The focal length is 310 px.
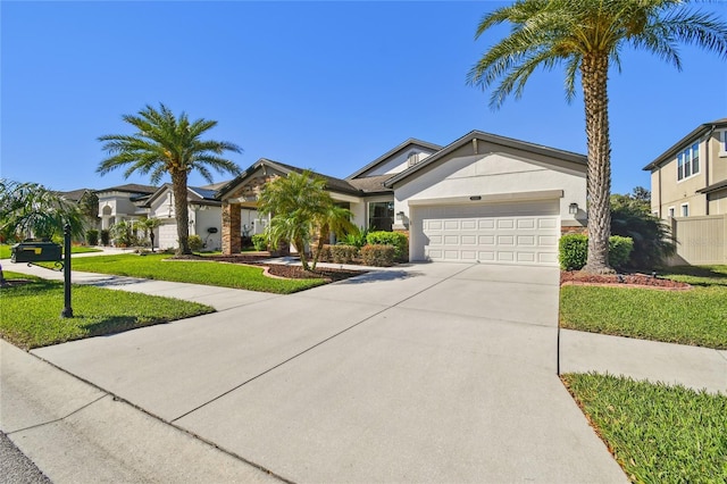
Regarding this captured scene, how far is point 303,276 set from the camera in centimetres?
997

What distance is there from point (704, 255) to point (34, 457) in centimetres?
1974

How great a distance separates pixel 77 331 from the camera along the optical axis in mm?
4918

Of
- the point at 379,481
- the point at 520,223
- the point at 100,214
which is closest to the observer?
the point at 379,481

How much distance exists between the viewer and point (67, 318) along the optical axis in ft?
18.0

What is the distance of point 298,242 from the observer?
34.1ft

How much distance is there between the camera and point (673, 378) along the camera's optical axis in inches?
131

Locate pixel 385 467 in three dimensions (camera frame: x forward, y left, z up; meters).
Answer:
(2.14, -0.15, -1.54)

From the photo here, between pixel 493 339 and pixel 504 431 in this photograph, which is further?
pixel 493 339

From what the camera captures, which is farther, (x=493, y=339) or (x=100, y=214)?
(x=100, y=214)

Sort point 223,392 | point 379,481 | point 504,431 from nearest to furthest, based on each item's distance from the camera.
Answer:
point 379,481 → point 504,431 → point 223,392

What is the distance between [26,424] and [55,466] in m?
0.90

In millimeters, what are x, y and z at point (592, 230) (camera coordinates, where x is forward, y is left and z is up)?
(9406, -6842, 357)

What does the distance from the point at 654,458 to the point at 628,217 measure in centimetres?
1492

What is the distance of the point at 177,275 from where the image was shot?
34.3 feet

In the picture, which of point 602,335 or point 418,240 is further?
point 418,240

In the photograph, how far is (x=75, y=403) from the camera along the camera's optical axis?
306 cm

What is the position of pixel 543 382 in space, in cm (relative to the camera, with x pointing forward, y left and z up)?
(328, -188, -146)

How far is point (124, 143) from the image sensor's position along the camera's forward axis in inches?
639

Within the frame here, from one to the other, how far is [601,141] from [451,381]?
31.2 feet

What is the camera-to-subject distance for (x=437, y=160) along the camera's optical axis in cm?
1386

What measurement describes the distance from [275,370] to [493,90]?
11837 mm

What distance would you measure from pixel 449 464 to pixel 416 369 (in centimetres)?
144
